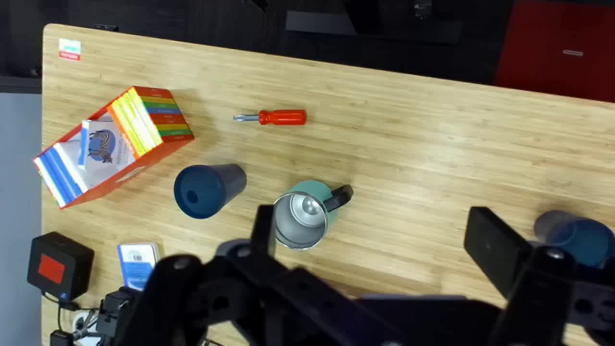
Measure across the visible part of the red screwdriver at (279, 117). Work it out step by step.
Actual span ≈ 13.3 cm
Endpoints: (233, 117), (306, 117)
Apparent span = 306 - 233 = 73 px
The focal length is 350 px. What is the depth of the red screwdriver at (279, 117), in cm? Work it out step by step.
Distance = focal length · actual span / apparent span = 350 · 13.3 / 73 = 63.8 cm
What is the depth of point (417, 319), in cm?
8.9
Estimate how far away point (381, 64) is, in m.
1.347
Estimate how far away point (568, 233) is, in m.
0.485
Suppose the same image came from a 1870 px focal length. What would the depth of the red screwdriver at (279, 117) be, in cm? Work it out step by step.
Distance = focal length · actual span / apparent span = 1870 · 13.3 / 73 = 340.7 cm
